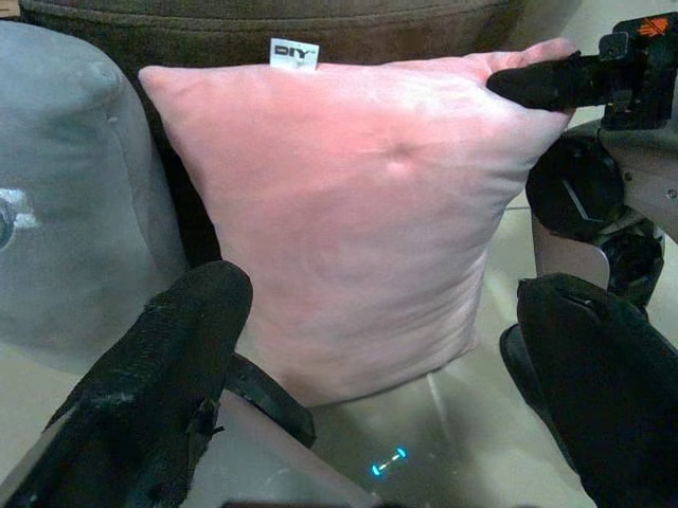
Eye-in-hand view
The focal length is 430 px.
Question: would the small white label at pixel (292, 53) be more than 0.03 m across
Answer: No

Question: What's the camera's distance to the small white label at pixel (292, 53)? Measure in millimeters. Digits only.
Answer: 278

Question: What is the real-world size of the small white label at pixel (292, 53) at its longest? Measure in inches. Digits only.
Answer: 1.2

